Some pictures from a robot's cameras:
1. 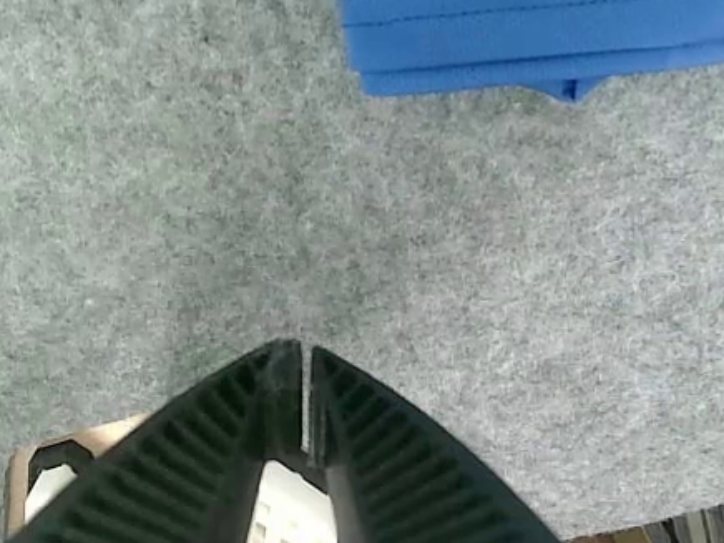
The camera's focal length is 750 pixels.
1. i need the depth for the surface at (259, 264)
approx. 22.3 cm
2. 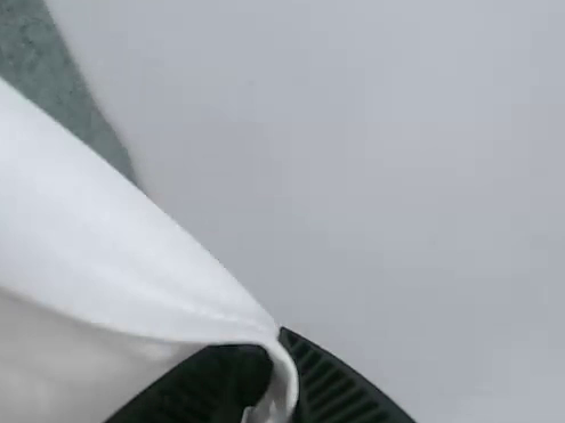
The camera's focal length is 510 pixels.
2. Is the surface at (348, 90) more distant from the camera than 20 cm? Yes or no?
yes
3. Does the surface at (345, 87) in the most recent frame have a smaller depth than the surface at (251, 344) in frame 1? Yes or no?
no
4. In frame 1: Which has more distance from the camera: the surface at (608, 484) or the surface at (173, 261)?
the surface at (608, 484)
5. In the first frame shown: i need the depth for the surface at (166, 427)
approx. 10.7 cm
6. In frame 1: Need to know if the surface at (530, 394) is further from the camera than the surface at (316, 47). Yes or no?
yes
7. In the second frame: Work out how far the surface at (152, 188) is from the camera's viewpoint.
approx. 48.8 cm
